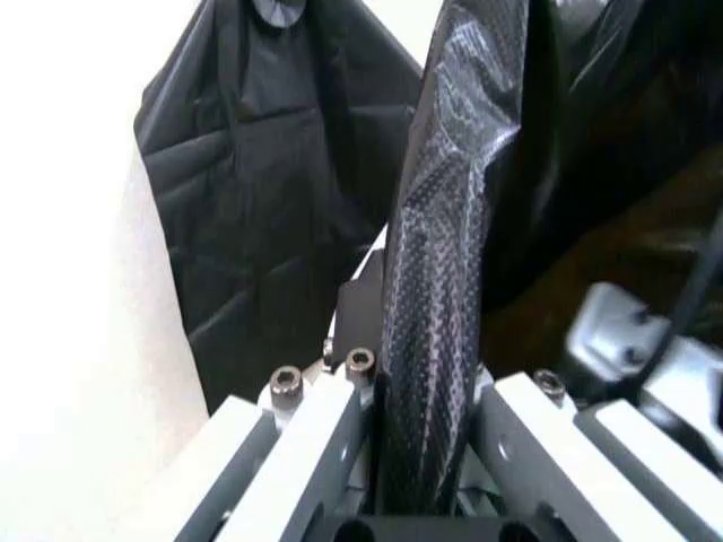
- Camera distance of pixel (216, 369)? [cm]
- 37.0 cm.
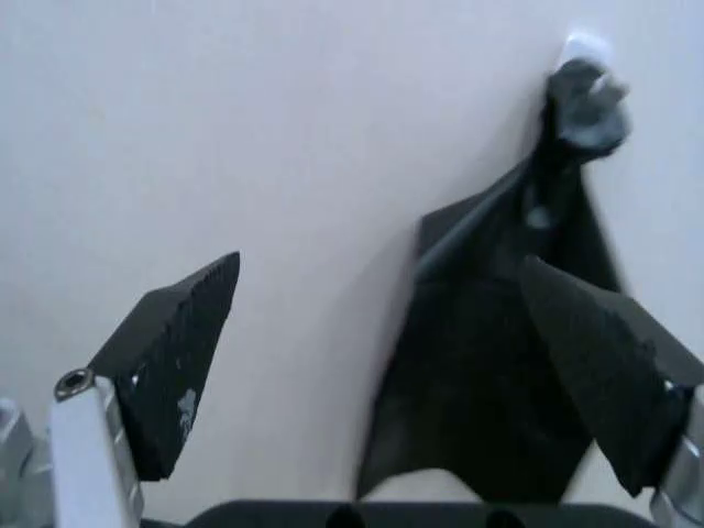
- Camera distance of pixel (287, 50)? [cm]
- 33.7 cm.
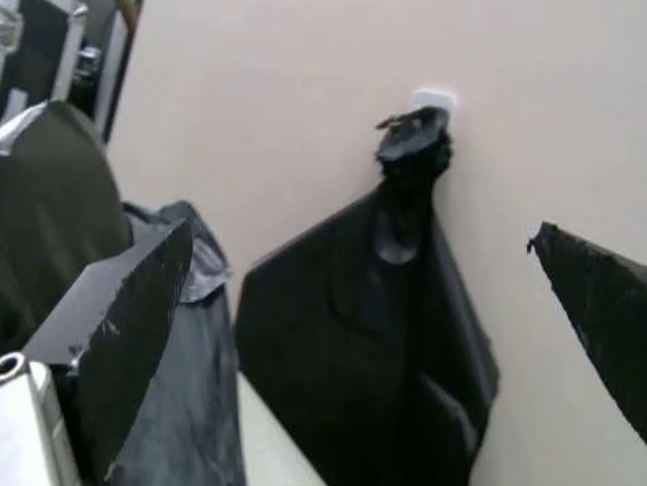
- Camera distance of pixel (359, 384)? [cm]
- 43.0 cm.
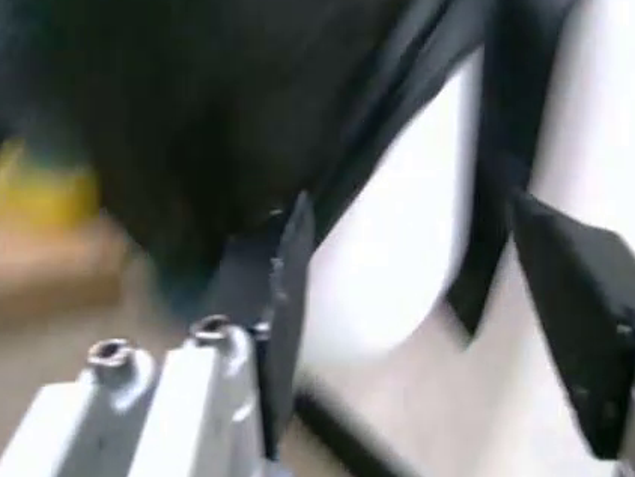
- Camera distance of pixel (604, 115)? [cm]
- 39.0 cm.
